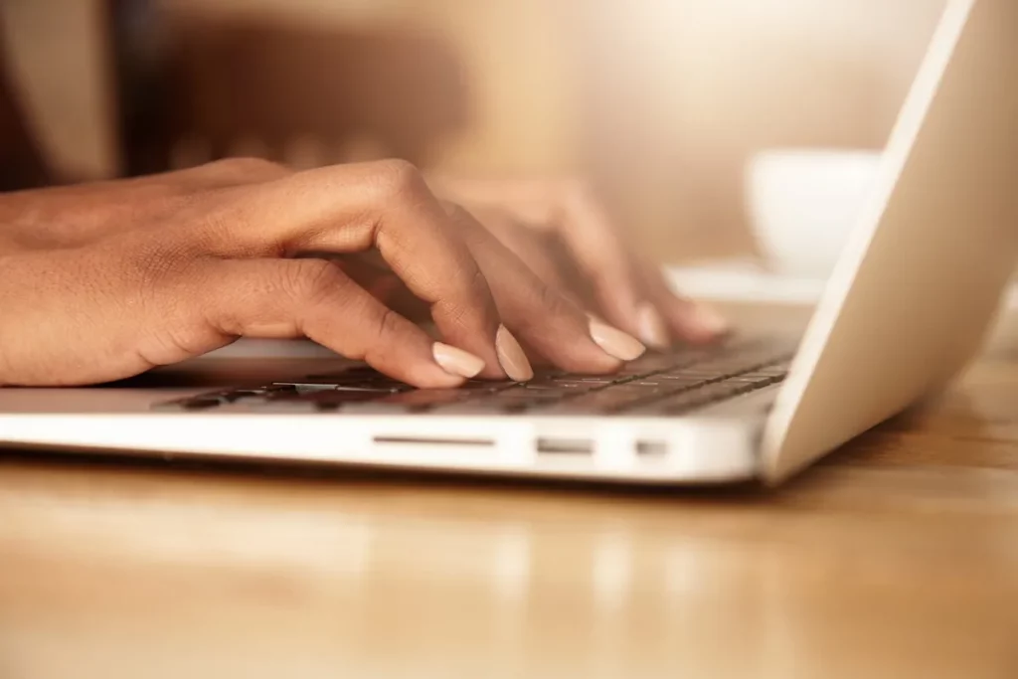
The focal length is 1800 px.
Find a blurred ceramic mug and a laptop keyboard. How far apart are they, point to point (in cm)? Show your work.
Blurred ceramic mug: at (807, 205), depth ≈ 60.6 cm
Laptop keyboard: at (533, 396), depth ≈ 33.1 cm
Offset in the image plane ≈ 11.1 cm
Depth offset = 60.6 − 33.1 = 27.5 cm
Total distance = √(offset in the image plane² + depth offset²) = √(11.1² + 27.5²) = 29.7 cm
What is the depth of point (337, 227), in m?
0.363
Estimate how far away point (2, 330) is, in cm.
35.7
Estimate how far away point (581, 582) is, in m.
0.279
